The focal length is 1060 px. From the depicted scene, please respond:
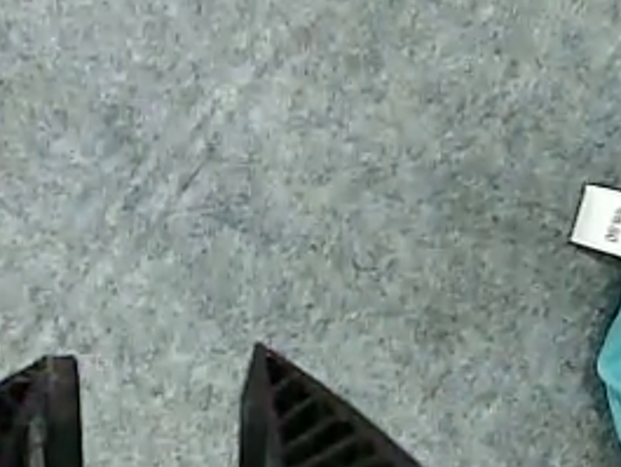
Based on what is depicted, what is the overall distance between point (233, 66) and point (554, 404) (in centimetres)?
11.1

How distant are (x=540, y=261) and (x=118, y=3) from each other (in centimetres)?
11.4

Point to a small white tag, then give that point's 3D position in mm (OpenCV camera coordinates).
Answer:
(615,224), at (66, -2, 254)

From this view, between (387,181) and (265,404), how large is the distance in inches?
5.21

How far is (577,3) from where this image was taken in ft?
0.81

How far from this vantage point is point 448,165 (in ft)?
0.83

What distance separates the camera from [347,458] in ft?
0.37

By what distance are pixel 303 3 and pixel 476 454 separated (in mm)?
116

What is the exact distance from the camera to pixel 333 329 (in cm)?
25.7

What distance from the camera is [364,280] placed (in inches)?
10.05

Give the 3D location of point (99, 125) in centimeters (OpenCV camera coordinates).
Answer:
(-4.7, -2.4, 23.7)

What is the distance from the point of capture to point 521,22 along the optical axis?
24.7 centimetres

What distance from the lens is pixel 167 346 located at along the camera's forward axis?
0.826 feet

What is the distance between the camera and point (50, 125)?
236 mm

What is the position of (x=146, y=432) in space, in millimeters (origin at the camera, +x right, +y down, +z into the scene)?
(-39, 48, 256)
